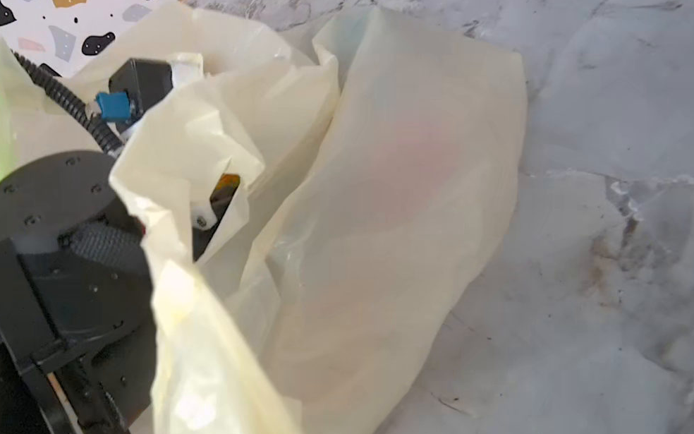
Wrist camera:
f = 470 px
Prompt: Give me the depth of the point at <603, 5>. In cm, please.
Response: about 37.8cm

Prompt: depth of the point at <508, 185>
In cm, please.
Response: about 32.1cm

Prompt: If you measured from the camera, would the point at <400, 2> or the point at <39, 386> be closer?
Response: the point at <39, 386>

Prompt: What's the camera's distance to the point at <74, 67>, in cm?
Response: about 60.3cm

